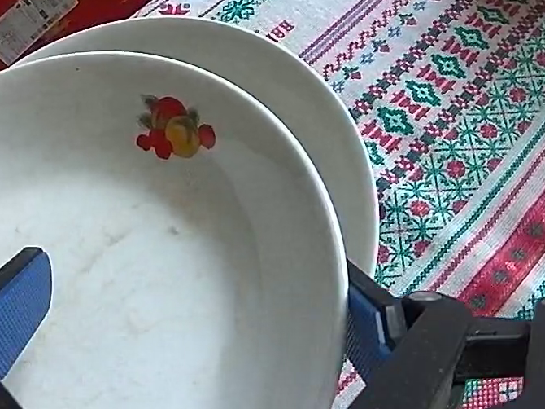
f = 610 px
Query: What displacement of the white plate near (x=198, y=275), in camera-frame left/right, up/down and forward/back, would make it coincide with the fruit motif near (x=175, y=132)?
Result: 6 mm left, 38 mm up, 12 mm forward
Query: Given a maximum jaw aperture of 35 mm, is the fruit motif near (x=175, y=132) too wide to be grasped between the jaws? Write 1 for yes and 0 for no.
Result: 0
